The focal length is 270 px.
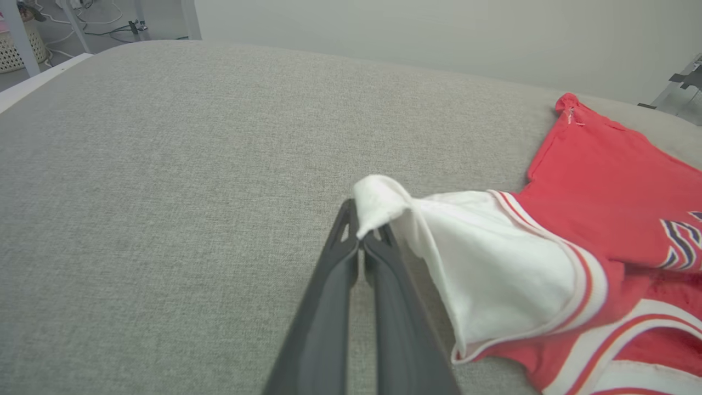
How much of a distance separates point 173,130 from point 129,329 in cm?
15.7

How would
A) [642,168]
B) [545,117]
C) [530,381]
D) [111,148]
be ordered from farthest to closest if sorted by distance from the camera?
[545,117] → [642,168] → [111,148] → [530,381]

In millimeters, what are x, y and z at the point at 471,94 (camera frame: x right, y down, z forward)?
(158, -122, 346)

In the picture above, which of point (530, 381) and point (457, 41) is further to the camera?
point (457, 41)

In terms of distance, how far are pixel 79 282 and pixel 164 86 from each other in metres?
0.21

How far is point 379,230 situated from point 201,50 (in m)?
0.38

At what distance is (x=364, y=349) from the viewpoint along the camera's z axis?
5.51 inches

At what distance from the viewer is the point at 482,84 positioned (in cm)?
38.4

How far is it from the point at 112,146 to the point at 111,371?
0.17m

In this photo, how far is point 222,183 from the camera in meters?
0.19

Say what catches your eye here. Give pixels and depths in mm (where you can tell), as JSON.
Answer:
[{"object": "pale wall", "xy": [439, 33], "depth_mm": 579}, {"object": "red garment", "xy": [598, 176], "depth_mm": 252}, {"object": "white sleeve", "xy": [494, 264]}]

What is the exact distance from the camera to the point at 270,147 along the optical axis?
0.22m

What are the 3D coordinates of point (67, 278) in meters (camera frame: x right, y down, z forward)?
(-0.156, 0.050, 0.140)

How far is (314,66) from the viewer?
1.118ft

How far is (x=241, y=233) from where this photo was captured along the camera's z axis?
170mm

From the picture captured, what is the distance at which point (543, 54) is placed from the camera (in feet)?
1.97

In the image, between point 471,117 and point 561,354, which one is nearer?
point 561,354

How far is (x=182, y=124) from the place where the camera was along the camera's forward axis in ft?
0.76
